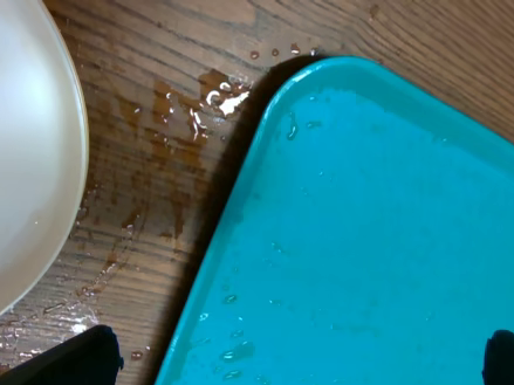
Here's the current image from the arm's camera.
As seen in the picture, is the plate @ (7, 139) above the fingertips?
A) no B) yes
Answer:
B
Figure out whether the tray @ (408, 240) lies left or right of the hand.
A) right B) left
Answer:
A
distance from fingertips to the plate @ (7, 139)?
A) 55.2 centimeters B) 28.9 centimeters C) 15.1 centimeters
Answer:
C
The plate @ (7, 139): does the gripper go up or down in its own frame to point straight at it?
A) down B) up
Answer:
B
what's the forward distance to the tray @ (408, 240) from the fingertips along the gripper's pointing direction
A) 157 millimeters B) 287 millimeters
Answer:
A
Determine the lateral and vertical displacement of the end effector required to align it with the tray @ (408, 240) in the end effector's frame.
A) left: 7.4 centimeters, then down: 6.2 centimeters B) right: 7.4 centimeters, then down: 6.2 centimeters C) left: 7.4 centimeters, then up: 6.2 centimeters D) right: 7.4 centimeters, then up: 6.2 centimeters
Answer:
B
